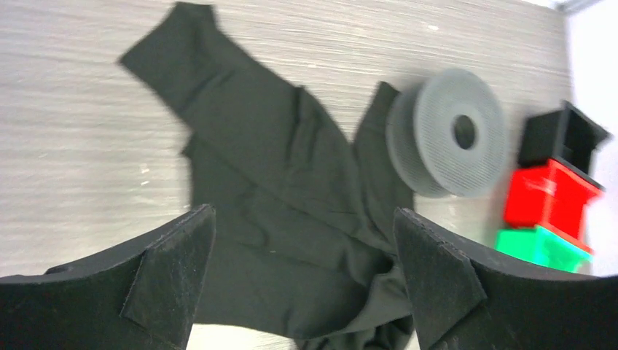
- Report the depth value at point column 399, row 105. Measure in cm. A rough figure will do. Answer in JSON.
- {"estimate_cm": 51}
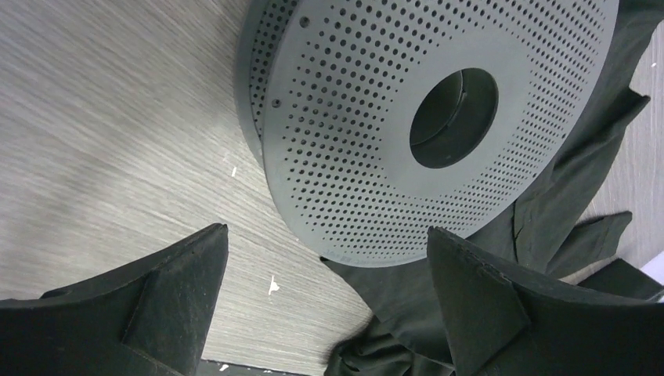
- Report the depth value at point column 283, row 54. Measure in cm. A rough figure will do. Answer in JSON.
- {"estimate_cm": 11}
